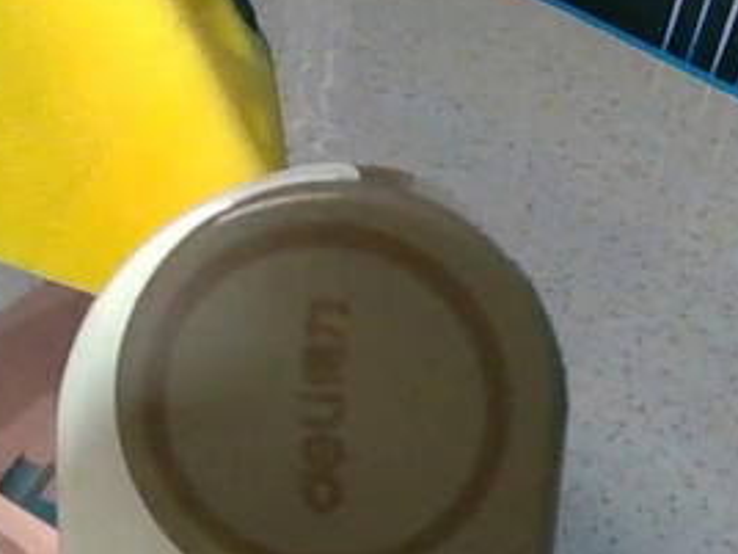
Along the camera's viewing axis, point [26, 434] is 37.9 cm out.
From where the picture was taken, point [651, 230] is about 52.4 cm away.
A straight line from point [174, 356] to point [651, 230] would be 48.5 cm long.
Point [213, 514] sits 6.2 cm from the camera.
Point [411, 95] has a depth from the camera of 61.2 cm.
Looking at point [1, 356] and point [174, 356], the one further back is point [1, 356].
